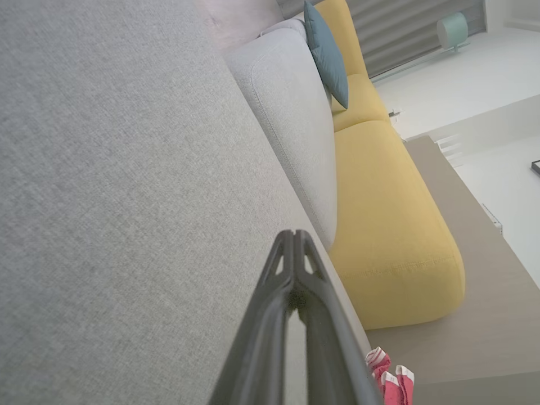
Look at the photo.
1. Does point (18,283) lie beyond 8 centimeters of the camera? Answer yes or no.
yes
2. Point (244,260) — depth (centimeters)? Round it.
25 centimeters
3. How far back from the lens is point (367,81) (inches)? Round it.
90 inches
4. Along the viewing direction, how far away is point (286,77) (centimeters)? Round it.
74 centimeters
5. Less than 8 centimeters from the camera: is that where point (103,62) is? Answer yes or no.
no
